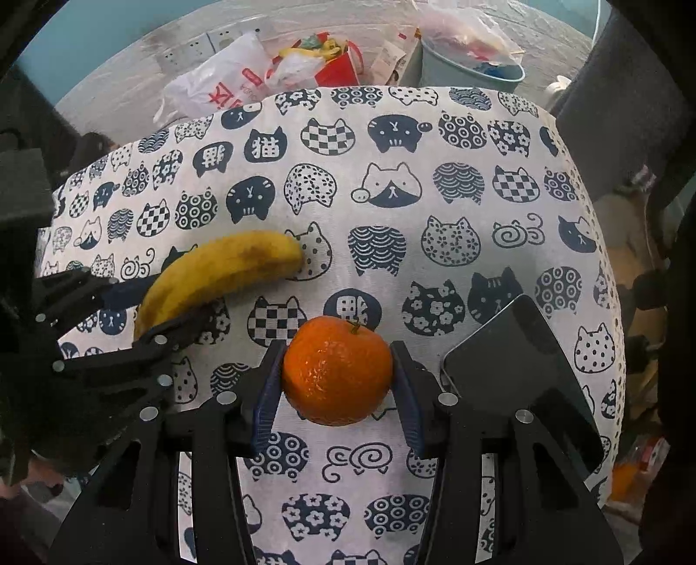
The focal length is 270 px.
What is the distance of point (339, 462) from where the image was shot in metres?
0.134

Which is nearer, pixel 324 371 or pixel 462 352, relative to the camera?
pixel 324 371

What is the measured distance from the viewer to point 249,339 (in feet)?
0.538

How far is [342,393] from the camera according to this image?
89 millimetres

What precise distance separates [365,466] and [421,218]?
0.531 feet

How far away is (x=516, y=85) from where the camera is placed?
0.341 m

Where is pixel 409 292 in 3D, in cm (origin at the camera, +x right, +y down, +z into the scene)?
(4.5, 0.7, 16.0)

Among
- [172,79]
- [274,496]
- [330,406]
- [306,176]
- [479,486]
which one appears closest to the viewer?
[479,486]

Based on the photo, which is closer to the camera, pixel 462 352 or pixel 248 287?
pixel 462 352

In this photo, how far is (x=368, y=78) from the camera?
50.7cm

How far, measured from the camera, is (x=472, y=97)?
0.171 m

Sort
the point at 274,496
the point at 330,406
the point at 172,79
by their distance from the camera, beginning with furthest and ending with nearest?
the point at 172,79 > the point at 274,496 > the point at 330,406

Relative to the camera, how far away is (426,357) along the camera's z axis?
149 mm

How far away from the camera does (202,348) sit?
0.165 m

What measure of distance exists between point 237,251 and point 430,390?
0.123m

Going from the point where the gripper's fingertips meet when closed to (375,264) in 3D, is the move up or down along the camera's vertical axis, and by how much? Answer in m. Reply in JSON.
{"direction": "up", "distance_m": 0.048}

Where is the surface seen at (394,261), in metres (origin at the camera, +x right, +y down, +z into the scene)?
(0.037, -0.012, 0.167)

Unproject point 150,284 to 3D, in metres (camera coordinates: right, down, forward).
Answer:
(-0.127, 0.002, 0.152)

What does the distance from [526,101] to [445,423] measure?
266 mm

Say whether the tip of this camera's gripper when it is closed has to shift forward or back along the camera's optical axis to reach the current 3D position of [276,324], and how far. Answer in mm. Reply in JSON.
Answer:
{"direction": "forward", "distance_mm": 36}

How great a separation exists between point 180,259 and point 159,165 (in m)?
0.126

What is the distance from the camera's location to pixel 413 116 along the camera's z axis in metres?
0.173

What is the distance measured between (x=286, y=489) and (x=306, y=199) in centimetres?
18.8

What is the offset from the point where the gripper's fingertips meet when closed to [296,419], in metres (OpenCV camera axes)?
(-0.025, 0.047, 0.017)

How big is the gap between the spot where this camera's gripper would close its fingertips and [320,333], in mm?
35

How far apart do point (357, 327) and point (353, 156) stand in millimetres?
132
